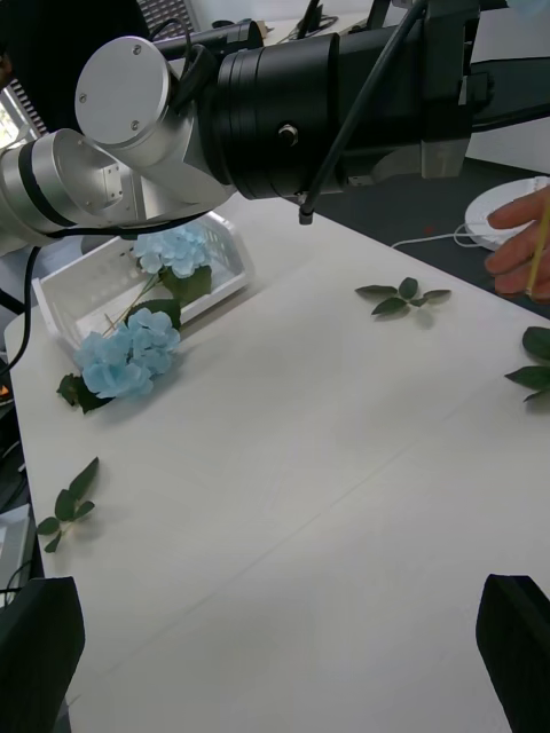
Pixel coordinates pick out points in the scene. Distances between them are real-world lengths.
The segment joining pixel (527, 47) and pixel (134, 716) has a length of 248.9 centimeters.
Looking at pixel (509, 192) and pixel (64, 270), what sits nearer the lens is pixel (64, 270).
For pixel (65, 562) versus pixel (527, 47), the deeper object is pixel (527, 47).
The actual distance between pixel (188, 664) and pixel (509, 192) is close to 225.2 centimeters.
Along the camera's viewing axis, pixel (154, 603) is 49.6 centimeters out.
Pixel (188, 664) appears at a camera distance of 44.3 centimeters.
